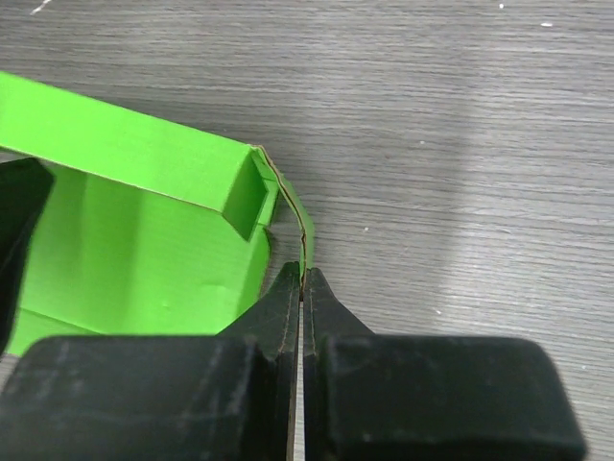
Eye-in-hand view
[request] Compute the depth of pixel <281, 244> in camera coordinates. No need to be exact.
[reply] Pixel <281, 244> sits about 19 centimetres away.
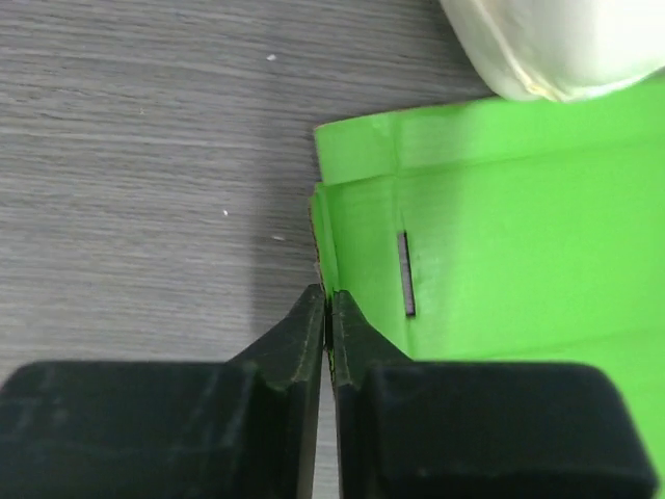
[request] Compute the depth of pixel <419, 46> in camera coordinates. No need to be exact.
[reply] Pixel <419, 46> sits about 14 centimetres away.
